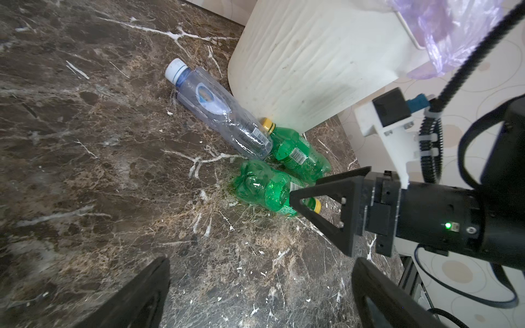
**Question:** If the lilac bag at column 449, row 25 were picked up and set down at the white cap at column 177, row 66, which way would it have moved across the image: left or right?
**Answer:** left

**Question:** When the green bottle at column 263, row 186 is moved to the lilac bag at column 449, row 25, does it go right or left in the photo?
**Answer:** right

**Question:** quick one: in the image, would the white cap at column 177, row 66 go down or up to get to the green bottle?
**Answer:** down

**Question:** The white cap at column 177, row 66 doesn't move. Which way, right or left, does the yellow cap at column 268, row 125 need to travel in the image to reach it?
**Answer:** left

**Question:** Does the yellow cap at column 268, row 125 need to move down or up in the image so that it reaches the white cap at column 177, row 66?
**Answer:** up

